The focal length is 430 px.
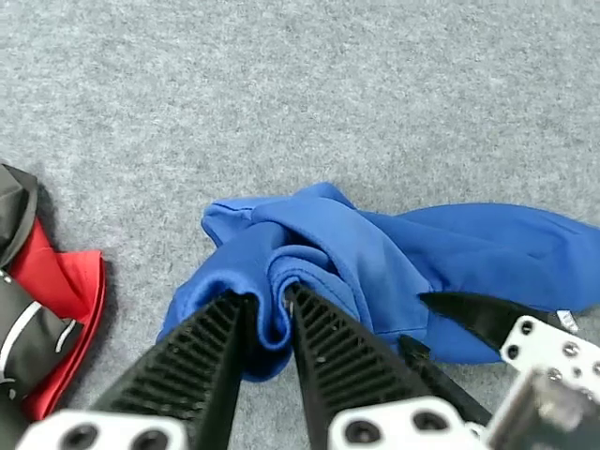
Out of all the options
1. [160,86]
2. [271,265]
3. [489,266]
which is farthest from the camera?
[160,86]

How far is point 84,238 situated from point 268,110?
0.176 metres

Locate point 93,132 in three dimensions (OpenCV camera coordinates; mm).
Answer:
(-156, -70, 345)

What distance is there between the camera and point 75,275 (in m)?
0.302

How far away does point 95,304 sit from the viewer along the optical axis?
0.291 meters

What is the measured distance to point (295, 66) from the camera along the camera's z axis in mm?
373

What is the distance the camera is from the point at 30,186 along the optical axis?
0.317 m

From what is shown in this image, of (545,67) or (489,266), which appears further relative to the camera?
(545,67)

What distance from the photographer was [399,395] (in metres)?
0.084

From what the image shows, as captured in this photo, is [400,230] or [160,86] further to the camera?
[160,86]

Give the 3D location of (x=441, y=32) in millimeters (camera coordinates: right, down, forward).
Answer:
(140, -171, 393)

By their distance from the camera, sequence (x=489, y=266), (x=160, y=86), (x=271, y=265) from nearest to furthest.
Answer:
1. (x=271, y=265)
2. (x=489, y=266)
3. (x=160, y=86)

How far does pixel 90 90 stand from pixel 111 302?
7.01 inches

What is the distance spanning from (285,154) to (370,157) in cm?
7.0

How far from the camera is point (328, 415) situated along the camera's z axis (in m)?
0.080

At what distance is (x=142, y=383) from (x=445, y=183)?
30.9 centimetres

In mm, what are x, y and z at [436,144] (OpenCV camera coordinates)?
(124, -62, 357)

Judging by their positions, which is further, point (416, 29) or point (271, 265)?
point (416, 29)

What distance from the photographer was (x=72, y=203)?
1.071ft

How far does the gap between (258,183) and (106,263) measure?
128mm

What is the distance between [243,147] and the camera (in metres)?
0.347

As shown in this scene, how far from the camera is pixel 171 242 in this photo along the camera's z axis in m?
0.319

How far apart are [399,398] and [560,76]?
1.352ft
